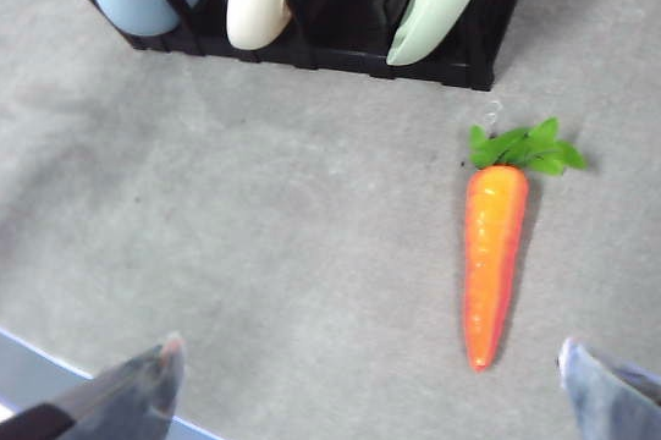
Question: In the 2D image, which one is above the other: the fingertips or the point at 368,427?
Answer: the fingertips

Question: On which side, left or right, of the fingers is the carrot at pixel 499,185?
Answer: right

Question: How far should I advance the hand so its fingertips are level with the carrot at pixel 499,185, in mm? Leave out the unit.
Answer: 247

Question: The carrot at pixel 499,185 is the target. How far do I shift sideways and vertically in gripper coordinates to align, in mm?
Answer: right by 83 / down by 23

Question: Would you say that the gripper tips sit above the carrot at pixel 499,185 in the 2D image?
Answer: no

